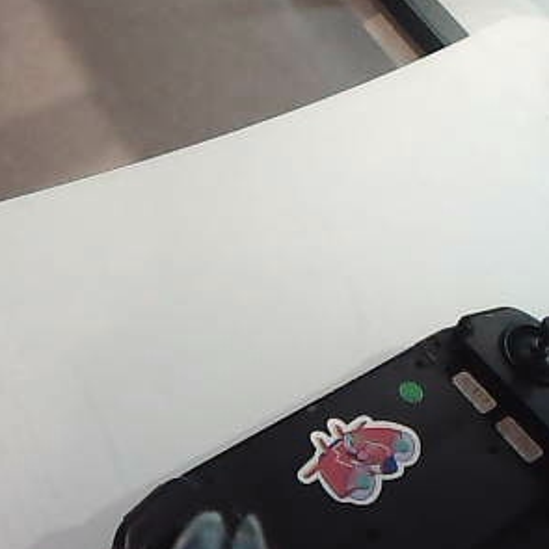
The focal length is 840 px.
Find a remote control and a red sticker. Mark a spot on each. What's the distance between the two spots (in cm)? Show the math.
Remote control: pixel (397, 494), depth ≈ 31.2 cm
Red sticker: pixel (363, 453), depth ≈ 32.0 cm
Offset in the image plane ≈ 1.7 cm
Depth offset = 32.0 − 31.2 = 0.8 cm
Total distance = √(offset in the image plane² + depth offset²) = √(1.7² + 0.8²) = 1.9 cm
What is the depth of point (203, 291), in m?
0.379
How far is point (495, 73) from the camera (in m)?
0.553
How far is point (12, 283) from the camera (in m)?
0.349
